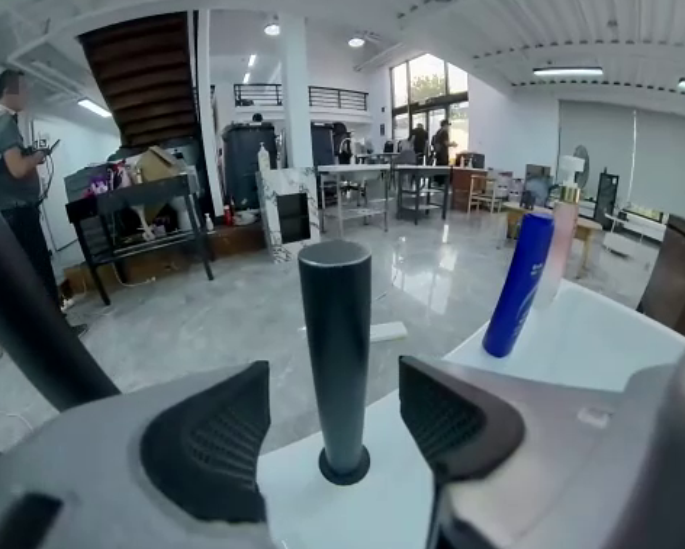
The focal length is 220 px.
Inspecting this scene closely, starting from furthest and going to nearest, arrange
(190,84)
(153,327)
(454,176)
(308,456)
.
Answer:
(454,176) > (190,84) > (153,327) > (308,456)

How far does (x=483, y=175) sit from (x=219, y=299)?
4.461 metres

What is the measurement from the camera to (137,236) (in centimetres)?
153.1

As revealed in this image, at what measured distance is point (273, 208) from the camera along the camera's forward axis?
1701mm

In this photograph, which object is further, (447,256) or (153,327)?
(447,256)

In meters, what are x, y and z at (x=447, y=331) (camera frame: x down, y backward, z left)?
(0.312, -1.111, -0.563)

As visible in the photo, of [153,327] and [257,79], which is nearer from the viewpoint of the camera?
[153,327]

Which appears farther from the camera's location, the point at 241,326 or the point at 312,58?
the point at 312,58

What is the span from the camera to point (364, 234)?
258.7cm

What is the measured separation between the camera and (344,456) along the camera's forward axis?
133mm

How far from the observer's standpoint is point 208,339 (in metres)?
1.078

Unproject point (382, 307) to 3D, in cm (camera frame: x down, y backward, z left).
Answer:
(20.2, -133.5, -24.5)

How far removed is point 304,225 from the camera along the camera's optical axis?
6.278ft

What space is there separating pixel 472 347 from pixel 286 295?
132.1 cm

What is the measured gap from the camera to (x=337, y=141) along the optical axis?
270.9 centimetres

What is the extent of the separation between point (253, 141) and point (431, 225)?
246.3cm

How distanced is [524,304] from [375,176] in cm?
250.5

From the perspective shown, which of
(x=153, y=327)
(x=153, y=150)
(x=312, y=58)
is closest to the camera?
(x=153, y=327)

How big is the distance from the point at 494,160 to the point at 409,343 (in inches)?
237.00

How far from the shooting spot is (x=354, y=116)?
626.8cm

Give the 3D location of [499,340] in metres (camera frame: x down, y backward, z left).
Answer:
(0.086, -0.242, -0.198)

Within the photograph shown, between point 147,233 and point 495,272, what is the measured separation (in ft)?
9.812

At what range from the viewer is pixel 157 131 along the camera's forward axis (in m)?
2.390
